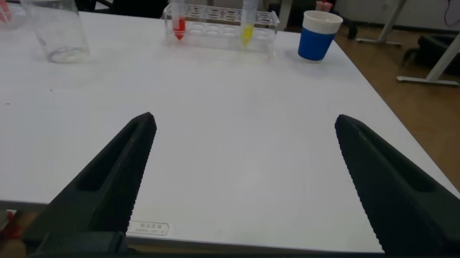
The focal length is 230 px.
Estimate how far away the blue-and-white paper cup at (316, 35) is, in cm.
45.3
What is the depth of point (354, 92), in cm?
44.0
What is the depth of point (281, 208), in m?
0.250
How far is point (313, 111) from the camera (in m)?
0.385
